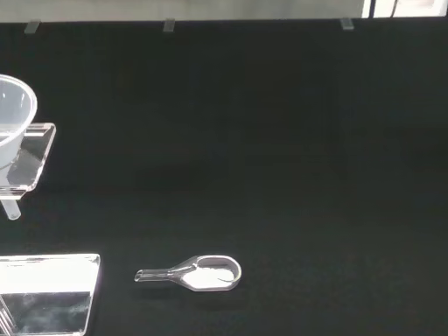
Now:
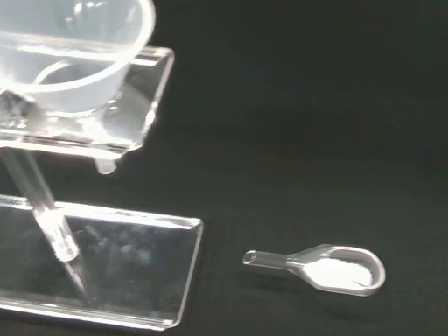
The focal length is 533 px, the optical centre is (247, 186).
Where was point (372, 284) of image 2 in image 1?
[233, 280]
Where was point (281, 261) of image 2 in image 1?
[163, 274]
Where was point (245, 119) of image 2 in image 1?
[131, 173]
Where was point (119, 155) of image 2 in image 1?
[19, 196]
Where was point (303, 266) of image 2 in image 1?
[181, 276]
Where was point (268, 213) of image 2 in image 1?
[153, 242]
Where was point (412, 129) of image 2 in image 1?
[261, 167]
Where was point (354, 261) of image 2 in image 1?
[220, 266]
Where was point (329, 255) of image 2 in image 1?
[200, 264]
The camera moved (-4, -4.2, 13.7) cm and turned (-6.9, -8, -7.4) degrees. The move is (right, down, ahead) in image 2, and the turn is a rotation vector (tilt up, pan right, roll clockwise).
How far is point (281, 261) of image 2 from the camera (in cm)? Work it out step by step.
Match in image 1: (163, 274)
Lens distortion: small
Without the rotation = (163, 274) rotated by (6.9, 8, 7.4) degrees = (232, 202)
Parallax in y = 202 - 261 = -59 px
Pixels from centre = 202 - 186 = 16 px
Depth = (focal length * move down - pixels from centre * move ahead) / parallax = (533 * (-4.2) - 16 * 13.7) / (-59) = (-2238.6 - 219.2) / (-59) = -2457.8 / (-59) = 41.7 cm
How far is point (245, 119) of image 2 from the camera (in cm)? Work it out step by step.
Match in image 1: (131, 173)
Lens distortion: small
Without the rotation = (131, 173) rotated by (6.9, 8, 7.4) degrees = (213, 99)
Parallax in x = 213 - 245 = -32 px
Pixels from centre = 213 - 247 = -34 px
Depth = (focal length * move right - pixels from centre * move ahead) / parallax = (533 * (-4) - (-34) * 13.7) / (-32) = (-2132 - (-465.8)) / (-32) = -1666.2 / (-32) = 52.1 cm
